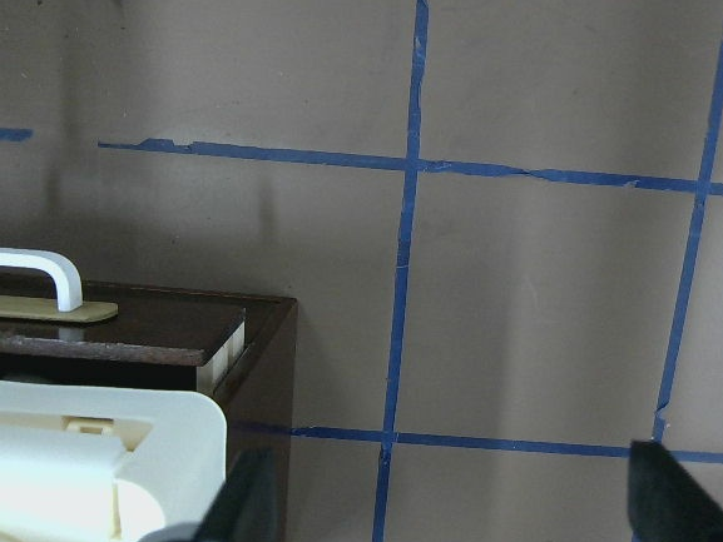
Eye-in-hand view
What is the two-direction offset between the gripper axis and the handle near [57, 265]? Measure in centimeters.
left: 22.5 centimeters, up: 2.5 centimeters
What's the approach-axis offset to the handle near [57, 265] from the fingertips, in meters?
0.199 meters
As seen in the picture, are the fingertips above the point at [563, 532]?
yes
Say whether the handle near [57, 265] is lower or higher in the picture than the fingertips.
higher
